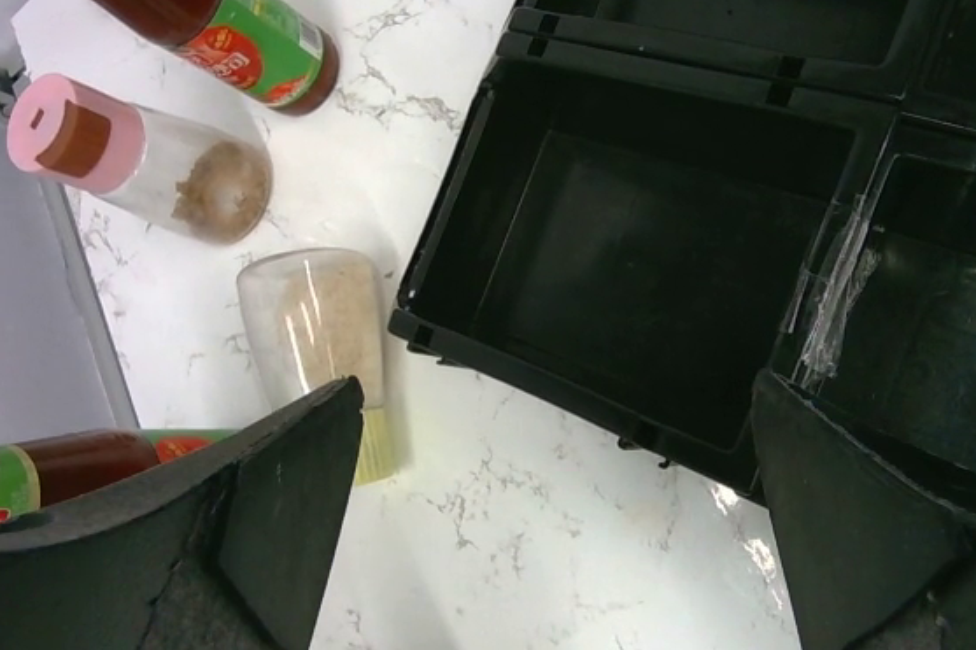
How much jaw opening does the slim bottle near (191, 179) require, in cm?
Somewhere near 5.0 cm.

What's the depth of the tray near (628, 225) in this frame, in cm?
I'd estimate 30.7 cm.

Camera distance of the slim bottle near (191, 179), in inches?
13.8 in.

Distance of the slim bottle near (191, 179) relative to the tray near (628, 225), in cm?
I'd say 22.5 cm.

